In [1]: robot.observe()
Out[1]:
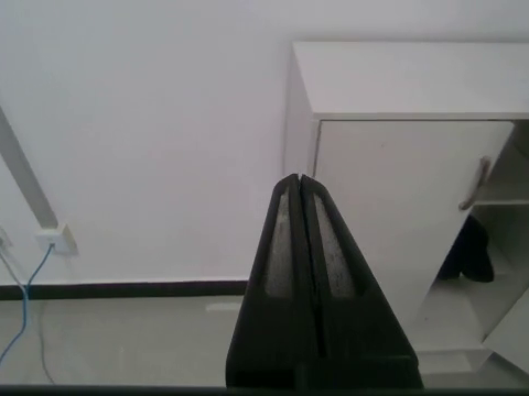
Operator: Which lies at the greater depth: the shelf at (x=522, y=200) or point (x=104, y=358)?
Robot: Point (x=104, y=358)
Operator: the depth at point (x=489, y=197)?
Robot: 60.2 cm
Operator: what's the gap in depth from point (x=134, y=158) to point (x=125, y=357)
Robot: 19.0 cm
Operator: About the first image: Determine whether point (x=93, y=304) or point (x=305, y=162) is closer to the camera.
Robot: Point (x=305, y=162)
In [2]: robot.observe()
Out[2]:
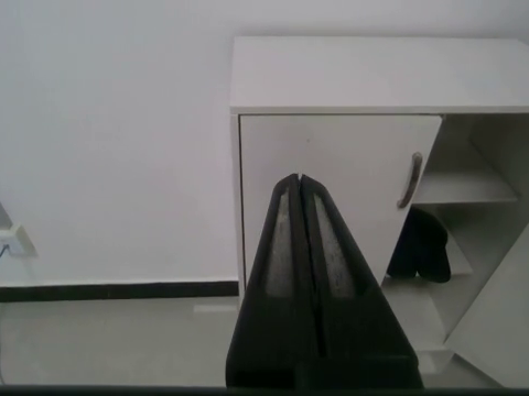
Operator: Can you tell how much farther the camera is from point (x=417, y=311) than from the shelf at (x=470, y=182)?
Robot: 27.0 cm
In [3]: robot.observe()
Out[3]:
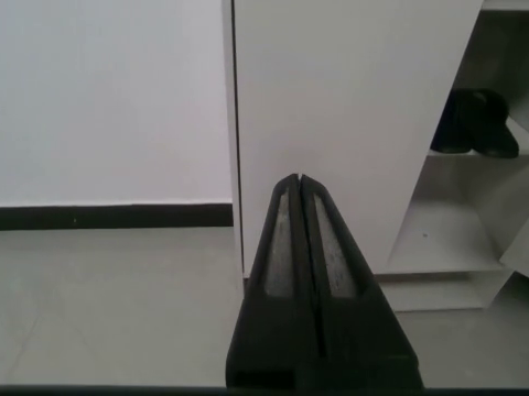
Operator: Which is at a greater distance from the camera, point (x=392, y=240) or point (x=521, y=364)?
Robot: Point (x=521, y=364)
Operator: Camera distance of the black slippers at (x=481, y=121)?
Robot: 56.6 cm
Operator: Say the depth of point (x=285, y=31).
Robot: 34.6 cm
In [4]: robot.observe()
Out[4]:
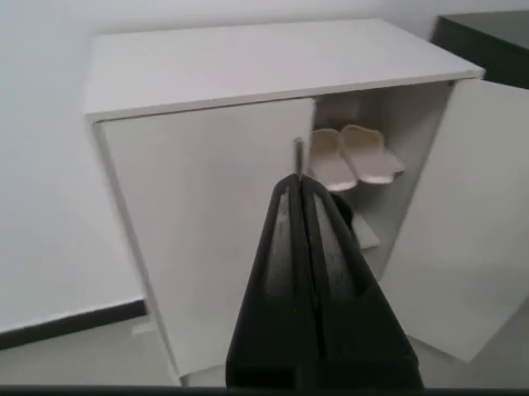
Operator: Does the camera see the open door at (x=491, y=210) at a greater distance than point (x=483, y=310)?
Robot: No
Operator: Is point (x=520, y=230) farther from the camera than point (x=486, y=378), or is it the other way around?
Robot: Point (x=486, y=378)
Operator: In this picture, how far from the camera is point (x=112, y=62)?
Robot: 44.1 cm
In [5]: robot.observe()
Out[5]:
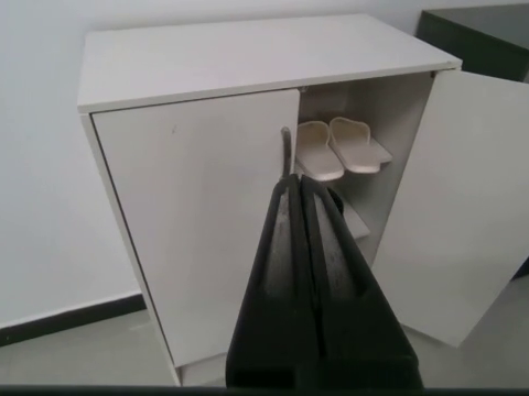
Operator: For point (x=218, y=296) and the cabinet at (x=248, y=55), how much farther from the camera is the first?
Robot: 16.7 cm
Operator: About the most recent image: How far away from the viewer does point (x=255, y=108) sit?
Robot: 41.9 cm
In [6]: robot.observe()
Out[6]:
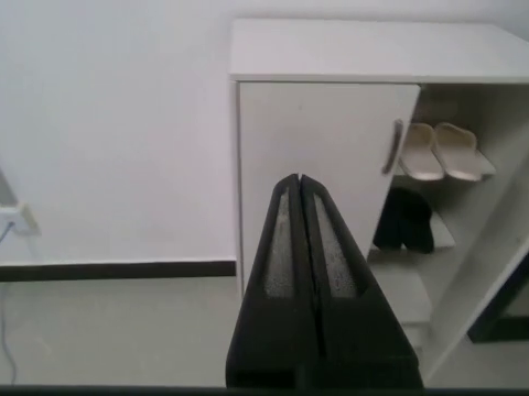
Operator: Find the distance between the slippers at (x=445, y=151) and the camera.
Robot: 66.4 cm
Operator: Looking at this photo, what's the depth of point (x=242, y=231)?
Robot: 59.5 cm
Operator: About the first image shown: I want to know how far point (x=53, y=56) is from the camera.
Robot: 61.5 cm
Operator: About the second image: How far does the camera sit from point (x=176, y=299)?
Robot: 103.3 cm
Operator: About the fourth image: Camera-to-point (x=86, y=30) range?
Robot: 53.6 cm
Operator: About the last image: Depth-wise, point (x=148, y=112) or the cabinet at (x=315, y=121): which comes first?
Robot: The cabinet at (x=315, y=121)
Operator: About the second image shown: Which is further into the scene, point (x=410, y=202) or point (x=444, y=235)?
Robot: Point (x=444, y=235)
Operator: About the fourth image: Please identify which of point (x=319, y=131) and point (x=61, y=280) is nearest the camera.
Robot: Point (x=319, y=131)
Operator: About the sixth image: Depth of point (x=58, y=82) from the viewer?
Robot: 69.8 cm
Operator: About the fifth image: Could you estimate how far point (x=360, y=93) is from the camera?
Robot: 72.6 cm
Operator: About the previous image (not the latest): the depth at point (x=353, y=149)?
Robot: 64.4 cm
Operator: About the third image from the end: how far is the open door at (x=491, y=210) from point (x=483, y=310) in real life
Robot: 23.7 cm
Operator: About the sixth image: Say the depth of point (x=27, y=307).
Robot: 100.8 cm
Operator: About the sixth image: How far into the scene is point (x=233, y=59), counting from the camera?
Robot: 45.8 cm
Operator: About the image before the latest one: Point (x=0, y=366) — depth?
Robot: 87.9 cm
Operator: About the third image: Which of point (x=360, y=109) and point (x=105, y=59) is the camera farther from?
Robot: Point (x=105, y=59)
